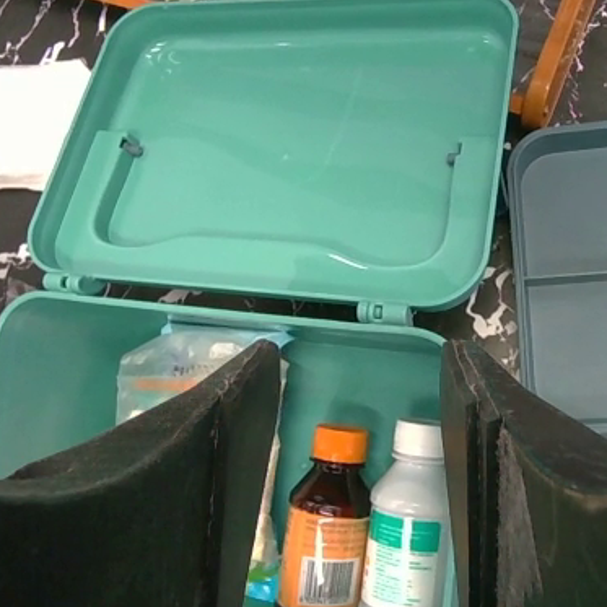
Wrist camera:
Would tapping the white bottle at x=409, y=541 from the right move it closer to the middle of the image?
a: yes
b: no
a
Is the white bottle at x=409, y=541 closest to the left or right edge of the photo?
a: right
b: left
a
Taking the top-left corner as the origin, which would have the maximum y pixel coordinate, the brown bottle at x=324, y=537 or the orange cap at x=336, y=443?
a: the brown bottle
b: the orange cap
a
